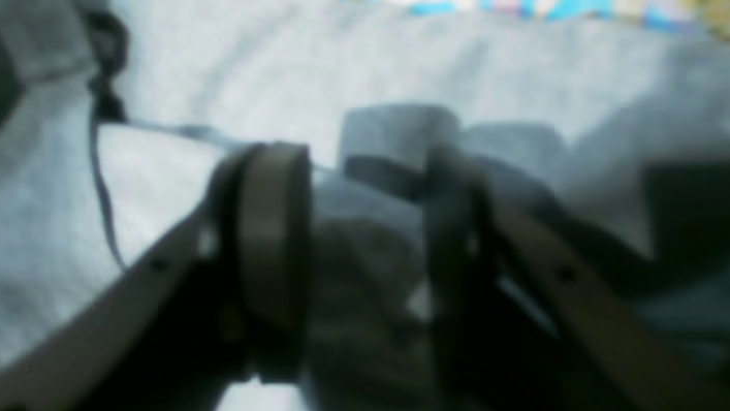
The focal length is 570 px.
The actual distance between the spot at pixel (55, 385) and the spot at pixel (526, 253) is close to 64 mm.
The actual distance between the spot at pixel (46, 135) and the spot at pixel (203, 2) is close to 68 mm.
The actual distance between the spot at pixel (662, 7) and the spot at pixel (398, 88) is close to 70 mm.
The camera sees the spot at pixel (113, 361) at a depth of 63 mm.
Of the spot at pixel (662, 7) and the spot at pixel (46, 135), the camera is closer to the spot at pixel (662, 7).
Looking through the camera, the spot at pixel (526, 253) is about 85 mm away.
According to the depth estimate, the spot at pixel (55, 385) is 59 mm from the camera.
